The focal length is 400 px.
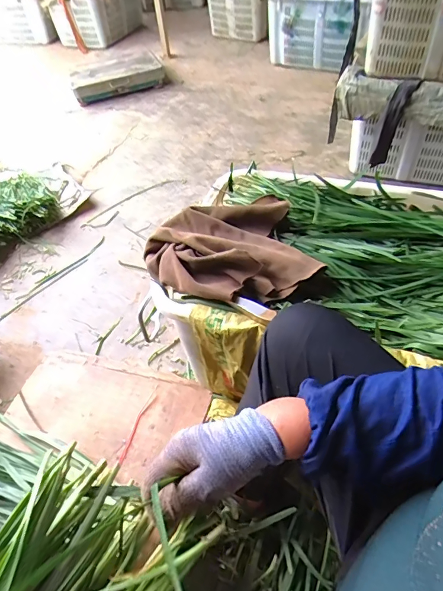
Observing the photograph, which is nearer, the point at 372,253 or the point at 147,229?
the point at 372,253

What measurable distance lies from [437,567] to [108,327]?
103.5 cm

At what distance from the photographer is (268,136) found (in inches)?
73.69

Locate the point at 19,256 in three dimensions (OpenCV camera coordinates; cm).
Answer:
(-72.7, -13.9, 142.5)

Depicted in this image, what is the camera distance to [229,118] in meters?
2.093

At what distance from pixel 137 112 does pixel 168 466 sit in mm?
2206

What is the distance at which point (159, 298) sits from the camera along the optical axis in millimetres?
719

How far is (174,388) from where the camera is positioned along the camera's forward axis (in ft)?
2.301

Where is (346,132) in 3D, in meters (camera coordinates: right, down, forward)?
(0.549, -0.716, 1.747)

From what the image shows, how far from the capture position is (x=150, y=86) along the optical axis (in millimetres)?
2399

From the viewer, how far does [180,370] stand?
1.041 meters

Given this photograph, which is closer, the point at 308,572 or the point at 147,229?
the point at 308,572

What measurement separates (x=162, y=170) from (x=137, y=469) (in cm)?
140.4

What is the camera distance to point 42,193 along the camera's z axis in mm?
1459

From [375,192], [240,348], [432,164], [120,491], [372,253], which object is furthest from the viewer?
[432,164]

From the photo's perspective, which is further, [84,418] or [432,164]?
[432,164]

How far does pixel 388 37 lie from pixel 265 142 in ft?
2.230

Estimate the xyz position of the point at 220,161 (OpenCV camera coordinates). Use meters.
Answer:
(-0.006, -0.581, 1.724)

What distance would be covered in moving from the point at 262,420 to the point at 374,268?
48.1 cm

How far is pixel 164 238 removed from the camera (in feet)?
2.471

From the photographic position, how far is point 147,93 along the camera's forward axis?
93.67 inches

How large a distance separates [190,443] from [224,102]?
87.23 inches

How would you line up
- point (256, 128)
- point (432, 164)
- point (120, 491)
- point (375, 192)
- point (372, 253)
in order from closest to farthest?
point (120, 491), point (372, 253), point (375, 192), point (432, 164), point (256, 128)
